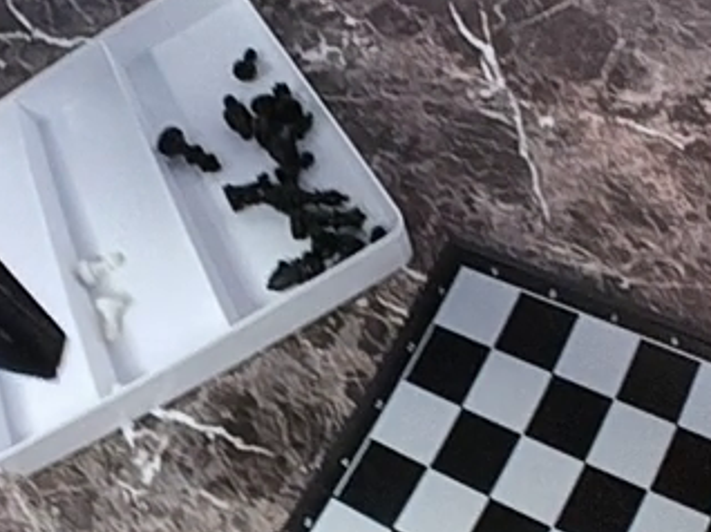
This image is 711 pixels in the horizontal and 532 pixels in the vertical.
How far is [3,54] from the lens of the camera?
1.935 ft

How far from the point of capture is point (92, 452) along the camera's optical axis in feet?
1.325

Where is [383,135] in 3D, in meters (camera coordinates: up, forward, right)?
(0.077, 0.450, 0.017)

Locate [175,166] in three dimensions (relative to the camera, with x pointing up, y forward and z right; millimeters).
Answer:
(63, 476, -114)

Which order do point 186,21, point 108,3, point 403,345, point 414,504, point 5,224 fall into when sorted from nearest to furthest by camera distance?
point 414,504, point 403,345, point 5,224, point 186,21, point 108,3

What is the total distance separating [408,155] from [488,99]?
5.9 cm

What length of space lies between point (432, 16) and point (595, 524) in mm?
325

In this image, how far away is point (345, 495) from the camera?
346 millimetres

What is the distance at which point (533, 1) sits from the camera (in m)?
0.465

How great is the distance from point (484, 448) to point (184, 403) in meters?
0.164

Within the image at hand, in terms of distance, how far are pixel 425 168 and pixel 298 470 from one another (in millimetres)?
180

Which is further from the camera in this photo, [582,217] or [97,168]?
[97,168]

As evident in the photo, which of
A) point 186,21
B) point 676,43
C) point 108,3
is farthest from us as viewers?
point 108,3

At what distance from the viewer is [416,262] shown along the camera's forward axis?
40.8cm

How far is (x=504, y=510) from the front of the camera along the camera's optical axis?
0.325 metres

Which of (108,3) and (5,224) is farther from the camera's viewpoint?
(108,3)

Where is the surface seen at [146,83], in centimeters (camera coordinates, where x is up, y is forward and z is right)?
(12.9, 51.8, -14.7)

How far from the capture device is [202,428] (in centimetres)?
39.6

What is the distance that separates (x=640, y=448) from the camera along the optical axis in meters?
0.321

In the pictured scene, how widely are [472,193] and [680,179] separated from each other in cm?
11.5

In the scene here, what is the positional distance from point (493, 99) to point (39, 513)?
35.5cm

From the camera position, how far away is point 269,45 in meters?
0.502

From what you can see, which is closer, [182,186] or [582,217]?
[582,217]
